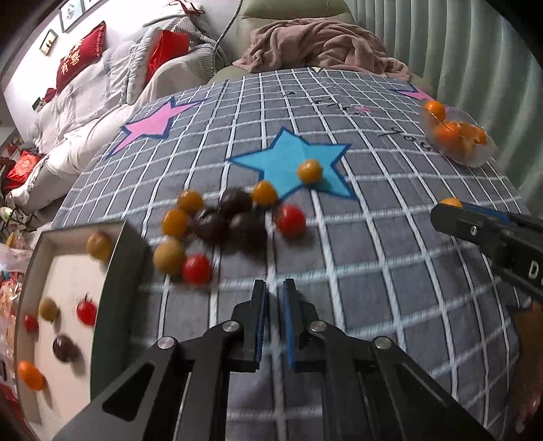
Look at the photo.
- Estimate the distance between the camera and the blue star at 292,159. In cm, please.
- It's 19.7 cm away.
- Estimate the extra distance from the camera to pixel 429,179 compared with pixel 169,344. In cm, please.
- My estimate is 10.8 cm.
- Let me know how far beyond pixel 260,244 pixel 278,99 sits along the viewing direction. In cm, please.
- Approximately 14.8 cm.
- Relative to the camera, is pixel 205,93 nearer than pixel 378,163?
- no
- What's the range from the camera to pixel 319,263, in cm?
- I'd say 13.5 cm.
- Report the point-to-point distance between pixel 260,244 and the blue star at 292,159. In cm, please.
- Approximately 9.8 cm.
